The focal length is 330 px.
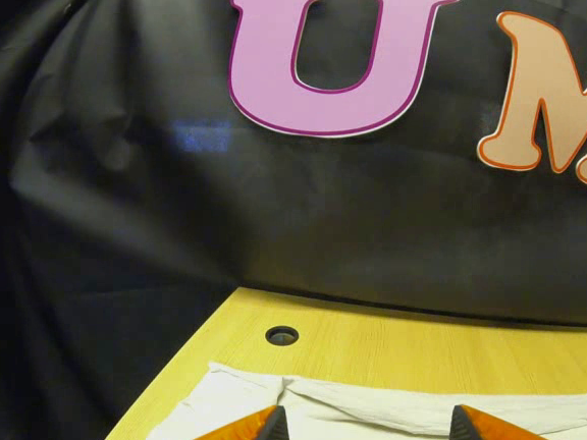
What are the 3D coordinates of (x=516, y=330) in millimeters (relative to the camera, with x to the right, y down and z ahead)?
(296, 164, 339)

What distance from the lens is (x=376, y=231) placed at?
360mm

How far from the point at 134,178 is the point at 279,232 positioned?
0.221 metres

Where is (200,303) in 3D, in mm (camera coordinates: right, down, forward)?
(-150, 138, 481)

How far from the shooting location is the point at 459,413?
0.103 metres

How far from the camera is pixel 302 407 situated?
267 millimetres

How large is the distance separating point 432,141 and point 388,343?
265 millimetres

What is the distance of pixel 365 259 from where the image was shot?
38.0cm

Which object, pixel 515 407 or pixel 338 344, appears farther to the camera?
pixel 338 344

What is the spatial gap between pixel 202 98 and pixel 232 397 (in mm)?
359

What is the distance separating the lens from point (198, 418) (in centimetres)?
24.9

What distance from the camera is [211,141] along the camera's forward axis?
0.365 metres

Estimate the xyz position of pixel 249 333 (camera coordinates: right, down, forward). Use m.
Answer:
(-0.060, 0.155, 0.379)

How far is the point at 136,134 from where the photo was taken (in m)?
0.382

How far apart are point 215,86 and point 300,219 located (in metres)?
0.204

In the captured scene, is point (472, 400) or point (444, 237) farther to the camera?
point (444, 237)

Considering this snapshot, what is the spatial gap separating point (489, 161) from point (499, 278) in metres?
0.168

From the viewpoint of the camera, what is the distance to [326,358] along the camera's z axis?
331mm

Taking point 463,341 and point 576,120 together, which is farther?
point 463,341

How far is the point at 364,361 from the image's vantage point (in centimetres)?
32.2

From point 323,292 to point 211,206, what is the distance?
0.643ft
